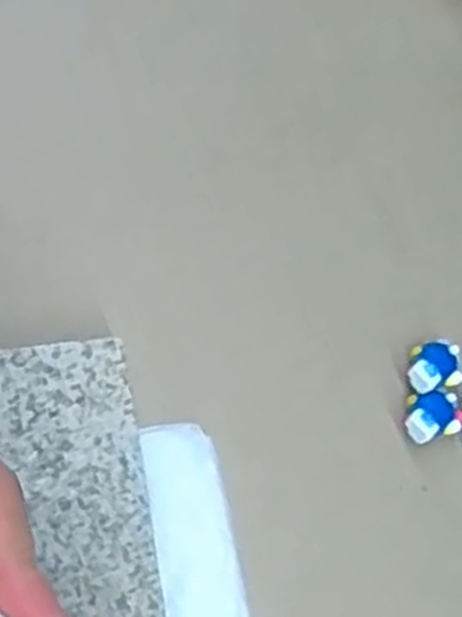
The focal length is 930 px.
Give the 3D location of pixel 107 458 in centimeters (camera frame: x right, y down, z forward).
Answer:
(-3.7, 4.5, 27.3)

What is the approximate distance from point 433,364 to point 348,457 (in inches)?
1.62

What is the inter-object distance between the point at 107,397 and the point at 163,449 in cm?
2.7

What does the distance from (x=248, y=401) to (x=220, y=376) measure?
1.2 cm

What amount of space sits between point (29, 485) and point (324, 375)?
107 mm

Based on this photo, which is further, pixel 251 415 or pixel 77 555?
pixel 251 415

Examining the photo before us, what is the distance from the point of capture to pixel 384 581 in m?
0.301

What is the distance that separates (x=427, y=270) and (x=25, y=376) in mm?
146

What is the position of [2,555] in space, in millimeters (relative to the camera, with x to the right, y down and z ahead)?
(-48, 52, 191)

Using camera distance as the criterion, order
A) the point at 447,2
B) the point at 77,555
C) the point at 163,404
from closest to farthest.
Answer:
the point at 77,555
the point at 163,404
the point at 447,2

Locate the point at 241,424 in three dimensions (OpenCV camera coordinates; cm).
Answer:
(0.3, 3.8, 30.3)

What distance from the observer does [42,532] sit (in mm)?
263

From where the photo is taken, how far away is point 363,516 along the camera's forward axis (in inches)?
11.96

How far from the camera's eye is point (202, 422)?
0.300 m

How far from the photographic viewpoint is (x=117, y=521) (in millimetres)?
268

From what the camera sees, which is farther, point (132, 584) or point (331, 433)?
point (331, 433)

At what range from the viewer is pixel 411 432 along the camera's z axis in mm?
305

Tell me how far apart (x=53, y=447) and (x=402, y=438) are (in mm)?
116

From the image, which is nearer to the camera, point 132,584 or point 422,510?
point 132,584

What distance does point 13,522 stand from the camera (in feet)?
0.640

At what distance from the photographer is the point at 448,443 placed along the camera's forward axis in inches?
12.38

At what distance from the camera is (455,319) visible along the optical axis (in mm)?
329

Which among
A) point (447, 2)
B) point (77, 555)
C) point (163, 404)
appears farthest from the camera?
point (447, 2)
